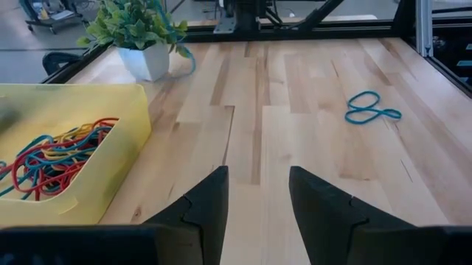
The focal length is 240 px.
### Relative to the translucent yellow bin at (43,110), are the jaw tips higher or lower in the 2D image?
lower

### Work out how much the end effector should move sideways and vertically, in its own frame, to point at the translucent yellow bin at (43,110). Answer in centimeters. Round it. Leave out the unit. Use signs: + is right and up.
[-31, -3]

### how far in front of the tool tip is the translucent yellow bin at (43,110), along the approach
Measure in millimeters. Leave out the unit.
259

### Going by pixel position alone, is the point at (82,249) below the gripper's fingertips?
yes

